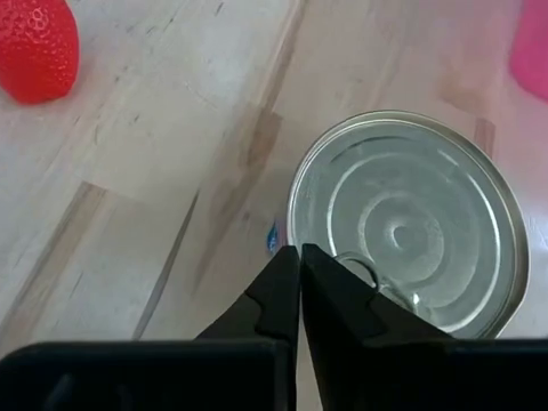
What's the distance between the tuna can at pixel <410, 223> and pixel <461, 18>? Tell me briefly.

Approximately 152 millimetres.

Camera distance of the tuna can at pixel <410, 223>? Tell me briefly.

It's 131 millimetres away.

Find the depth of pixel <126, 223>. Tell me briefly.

Close to 143 millimetres.

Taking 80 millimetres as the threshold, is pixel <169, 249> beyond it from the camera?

Yes.

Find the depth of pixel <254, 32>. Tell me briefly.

Roughly 180 millimetres from the viewpoint.

